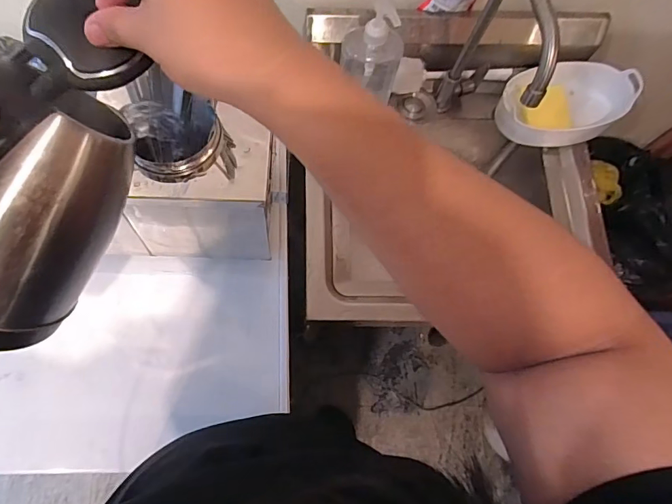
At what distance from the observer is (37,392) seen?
1.855 ft

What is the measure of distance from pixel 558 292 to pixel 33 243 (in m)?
0.379

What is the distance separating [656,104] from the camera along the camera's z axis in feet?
3.646

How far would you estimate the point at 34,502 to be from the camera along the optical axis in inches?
47.89

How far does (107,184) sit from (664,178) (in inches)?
47.86

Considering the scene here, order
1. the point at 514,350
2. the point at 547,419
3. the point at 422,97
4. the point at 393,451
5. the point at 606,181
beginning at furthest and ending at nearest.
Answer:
the point at 393,451, the point at 606,181, the point at 422,97, the point at 514,350, the point at 547,419

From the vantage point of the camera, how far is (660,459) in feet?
0.673

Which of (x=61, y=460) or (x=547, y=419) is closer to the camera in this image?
(x=547, y=419)

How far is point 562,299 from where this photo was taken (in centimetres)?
23.9

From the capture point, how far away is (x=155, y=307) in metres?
0.607

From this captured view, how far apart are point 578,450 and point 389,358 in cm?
123.6

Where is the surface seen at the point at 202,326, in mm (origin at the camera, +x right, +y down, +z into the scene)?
(-192, 107, 603)

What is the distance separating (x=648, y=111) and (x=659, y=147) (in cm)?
9.1

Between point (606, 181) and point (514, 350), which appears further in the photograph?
point (606, 181)

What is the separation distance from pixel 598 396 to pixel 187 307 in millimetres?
515

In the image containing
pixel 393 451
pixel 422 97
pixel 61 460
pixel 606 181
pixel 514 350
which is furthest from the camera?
pixel 393 451

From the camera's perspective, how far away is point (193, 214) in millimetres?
506

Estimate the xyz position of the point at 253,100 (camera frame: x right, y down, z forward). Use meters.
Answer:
(-0.045, -0.081, 0.233)

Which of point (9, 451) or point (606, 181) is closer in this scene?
point (9, 451)

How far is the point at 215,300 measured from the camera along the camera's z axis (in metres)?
0.614

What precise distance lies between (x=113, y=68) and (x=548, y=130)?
2.356ft

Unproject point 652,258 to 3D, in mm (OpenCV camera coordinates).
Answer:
(720, 18, 1079)

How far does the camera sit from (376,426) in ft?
4.470
